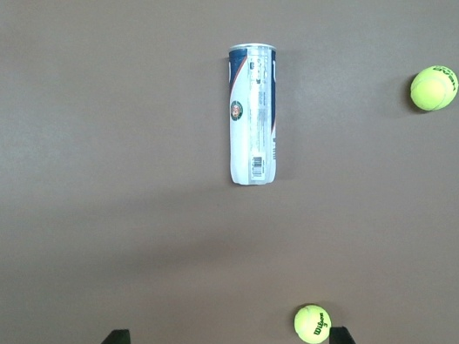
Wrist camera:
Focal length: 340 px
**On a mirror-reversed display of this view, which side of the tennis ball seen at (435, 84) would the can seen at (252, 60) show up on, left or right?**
right

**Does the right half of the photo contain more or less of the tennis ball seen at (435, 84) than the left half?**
more

